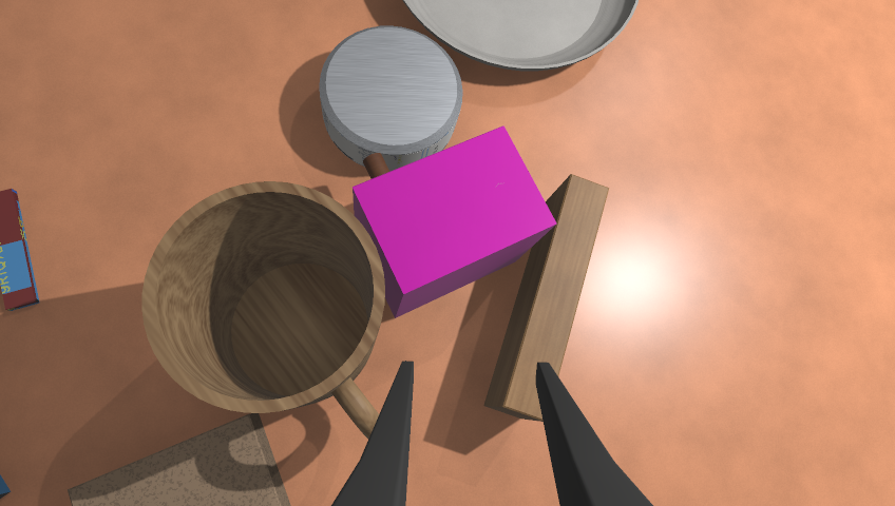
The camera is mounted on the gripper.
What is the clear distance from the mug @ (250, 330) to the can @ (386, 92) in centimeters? Around 6.2 centimetres.
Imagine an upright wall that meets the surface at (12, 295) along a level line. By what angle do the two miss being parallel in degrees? Around 90 deg.
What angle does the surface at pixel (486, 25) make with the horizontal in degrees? Around 0 deg.
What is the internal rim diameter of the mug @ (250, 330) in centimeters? Around 8.0 centimetres.
